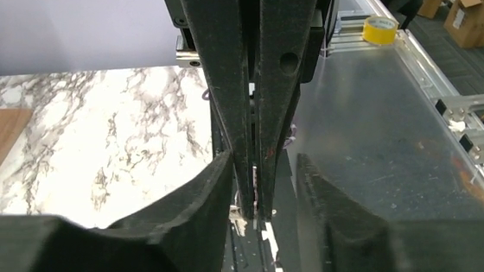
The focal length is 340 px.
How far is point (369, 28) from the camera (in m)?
0.966
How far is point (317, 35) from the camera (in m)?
0.161
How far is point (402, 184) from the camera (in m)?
0.652
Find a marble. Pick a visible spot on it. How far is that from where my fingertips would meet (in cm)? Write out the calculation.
Where the fingertips would meet: pixel (264, 161), depth ≈ 14.9 cm
Marble: pixel (112, 140), depth ≈ 68.2 cm
Forward = object depth − fingertip depth = 68.2 − 14.9 = 53.3 cm
Right of the fingertips ≈ -33.0 cm
Down from the fingertips ≈ 2.5 cm
Distance = √(forward² + right² + down²) = √(53.3² + (-33.0)² + 2.5²) = 62.7 cm
